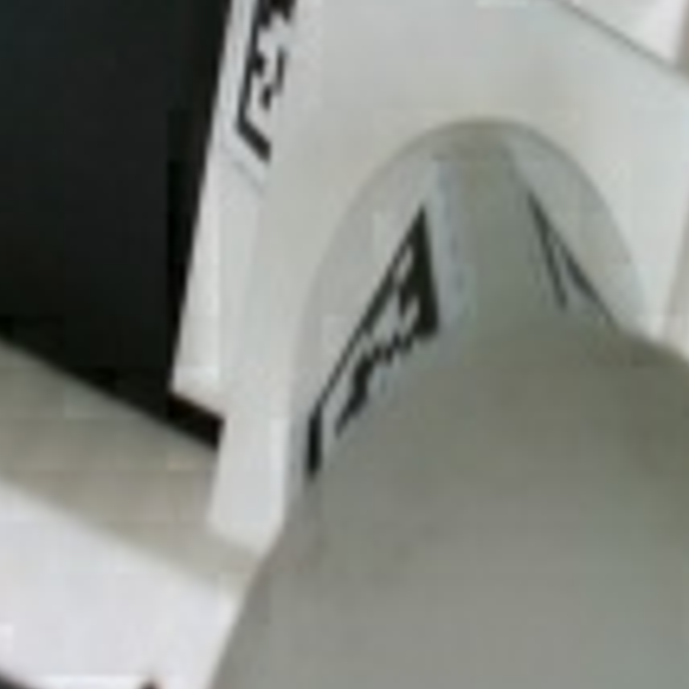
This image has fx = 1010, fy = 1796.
> Compare the depth of the spot at column 331, row 292 and the spot at column 202, row 209. Which is farther?
the spot at column 202, row 209
> Which of the spot at column 634, row 144 and the spot at column 228, row 563 is at the front, depth-wise?
the spot at column 634, row 144
> does the spot at column 447, row 112 sit closer to the lens than the spot at column 370, row 286 does
nope
> What's the length of the vector from the spot at column 202, row 209 to the spot at column 331, row 292?
8.4 centimeters
